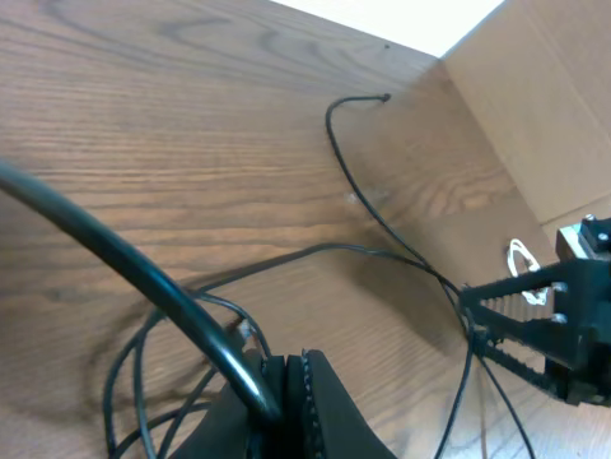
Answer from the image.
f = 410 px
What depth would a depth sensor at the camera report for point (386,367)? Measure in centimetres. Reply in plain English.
Looks like 37.7 cm.
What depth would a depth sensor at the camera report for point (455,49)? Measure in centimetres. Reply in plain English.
Looks like 89.4 cm.
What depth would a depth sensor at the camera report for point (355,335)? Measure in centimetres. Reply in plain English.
Looks like 37.1 cm.
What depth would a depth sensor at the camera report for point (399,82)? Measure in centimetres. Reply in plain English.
Looks like 71.3 cm.
